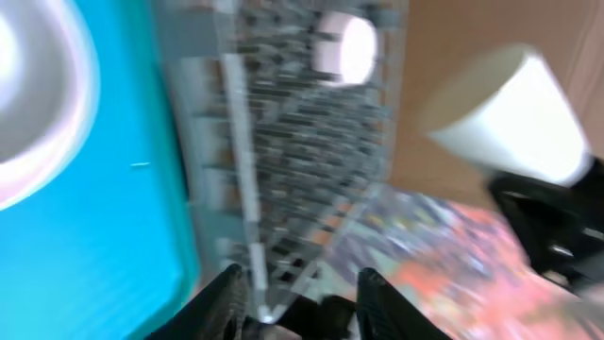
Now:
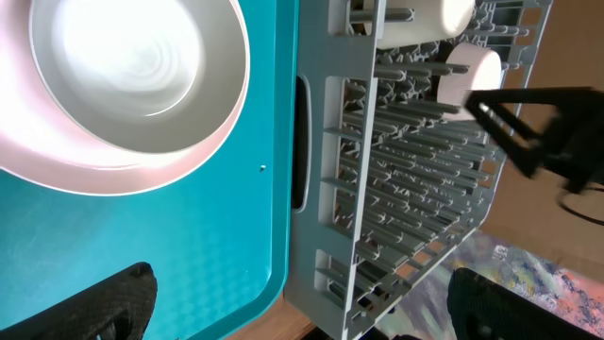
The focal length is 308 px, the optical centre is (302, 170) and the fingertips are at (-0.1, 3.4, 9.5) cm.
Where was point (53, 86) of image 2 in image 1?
out of view
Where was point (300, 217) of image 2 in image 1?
[196, 209]
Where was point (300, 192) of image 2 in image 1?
[190, 184]
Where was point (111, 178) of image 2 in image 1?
out of view
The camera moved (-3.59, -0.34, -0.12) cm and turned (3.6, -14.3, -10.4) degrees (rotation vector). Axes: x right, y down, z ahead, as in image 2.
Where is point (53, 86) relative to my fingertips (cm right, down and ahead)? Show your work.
In image 1: out of view, so can't triangulate
Estimated depth ≈ 16.9 cm
Right of the camera ≈ -13.9 cm
Down from the camera ≈ -4.7 cm
Offset = (right, down, depth) - fingertips = (-13.9, -4.7, 16.9) - (-0.1, 3.4, 9.5) = (-13.8, -8.1, 7.4) cm
Between the fingers? no
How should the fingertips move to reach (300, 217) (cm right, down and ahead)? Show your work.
In image 1: (196, 209)
Lens distortion: small
Corrected for the turn = (196, 209) rotated by (-3.6, 14.3, 10.4) degrees = (269, 214)
Shift in x = 269 - 300 = -31 px
Pixels from centre = 269 - 302 = -33 px
Depth = (focal length × move right - pixels from centre × move ahead) / shift = (308 × (-3.59) - (-33) × (-0.12)) / (-31) = (-1105.72 - 3.96) / (-31) = -1109.68 / (-31) = 35.8 cm
Right of the camera = (x - centre x) × depth / focal length = (300 - 302) × 35.8 / 308 = -0.2 cm
Down from the camera = (y - centre y) × depth / focal length = (217 - 170) × 35.8 / 308 = 5.5 cm
Offset = (right, down, depth) - fingertips = (-0.2, 5.5, 35.8) - (-0.1, 3.4, 9.5) = (-0.1, 2.1, 26.3) cm
Between the fingers? no
